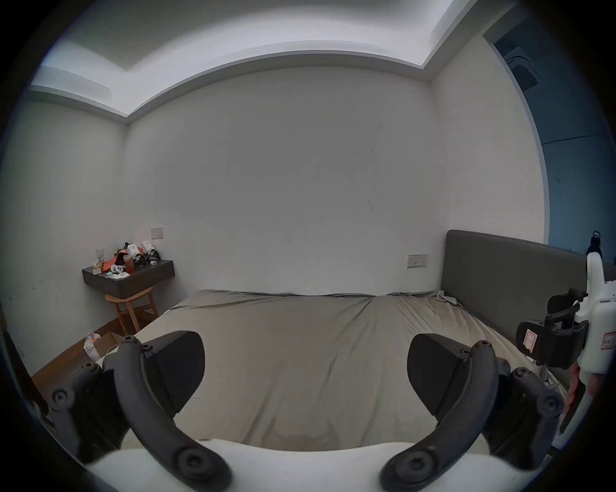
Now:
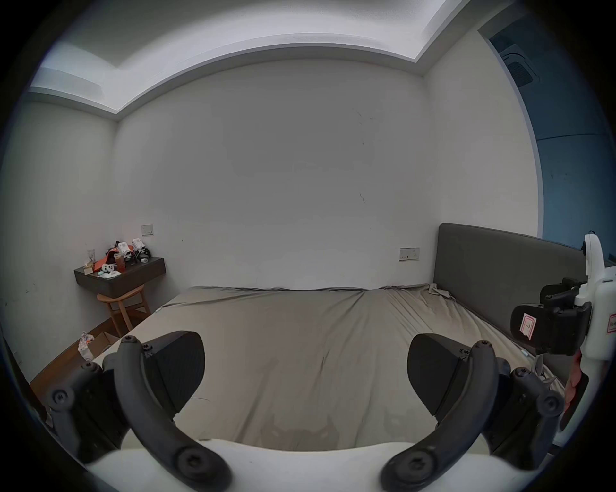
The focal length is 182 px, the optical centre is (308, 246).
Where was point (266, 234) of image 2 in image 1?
[275, 240]
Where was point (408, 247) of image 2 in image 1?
[416, 254]
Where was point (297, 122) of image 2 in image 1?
[307, 129]
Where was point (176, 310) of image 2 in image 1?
[183, 312]
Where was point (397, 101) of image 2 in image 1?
[404, 107]
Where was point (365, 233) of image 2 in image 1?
[373, 239]
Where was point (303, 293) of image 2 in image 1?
[311, 298]
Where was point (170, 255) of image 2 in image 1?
[179, 258]
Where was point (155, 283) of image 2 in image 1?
[164, 285]
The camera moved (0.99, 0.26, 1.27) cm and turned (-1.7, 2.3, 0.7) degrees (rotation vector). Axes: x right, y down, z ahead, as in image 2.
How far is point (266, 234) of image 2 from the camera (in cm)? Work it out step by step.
Match in image 1: (275, 240)
Lens distortion: small
Without the rotation = (275, 240) rotated by (1.7, -2.3, -0.7) degrees = (267, 235)
Shift in x = 267 - 266 = 1 px, too small to triangulate
Depth by eye ~ 120.8 cm
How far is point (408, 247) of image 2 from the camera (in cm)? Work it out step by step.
Match in image 1: (416, 254)
Lens distortion: too large to triangulate
Depth by eye ~ 122.4 cm
